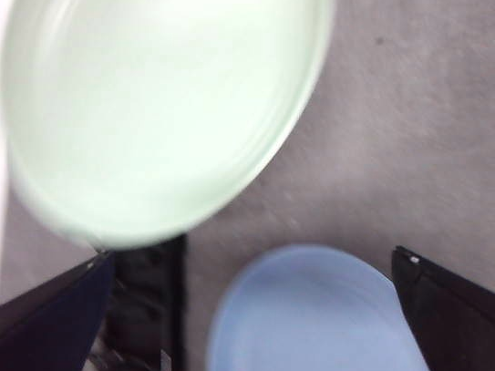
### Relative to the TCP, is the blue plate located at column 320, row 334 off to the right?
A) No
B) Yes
B

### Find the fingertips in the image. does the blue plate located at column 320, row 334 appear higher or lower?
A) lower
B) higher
A

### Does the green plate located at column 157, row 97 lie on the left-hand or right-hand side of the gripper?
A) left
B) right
A

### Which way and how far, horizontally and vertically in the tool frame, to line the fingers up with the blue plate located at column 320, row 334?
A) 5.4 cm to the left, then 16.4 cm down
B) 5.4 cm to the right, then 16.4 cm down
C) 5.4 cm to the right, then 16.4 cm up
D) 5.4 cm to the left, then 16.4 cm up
B

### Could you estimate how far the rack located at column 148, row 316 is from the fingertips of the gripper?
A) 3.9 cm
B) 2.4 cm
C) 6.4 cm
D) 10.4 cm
A

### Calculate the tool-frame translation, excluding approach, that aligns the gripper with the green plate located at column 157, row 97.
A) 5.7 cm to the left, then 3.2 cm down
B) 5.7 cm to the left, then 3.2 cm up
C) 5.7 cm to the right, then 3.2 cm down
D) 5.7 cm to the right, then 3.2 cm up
B

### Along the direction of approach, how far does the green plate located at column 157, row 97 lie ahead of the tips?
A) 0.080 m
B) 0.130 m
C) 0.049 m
B

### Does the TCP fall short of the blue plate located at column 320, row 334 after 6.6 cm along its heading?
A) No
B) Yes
B

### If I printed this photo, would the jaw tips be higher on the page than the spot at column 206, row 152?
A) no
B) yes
A

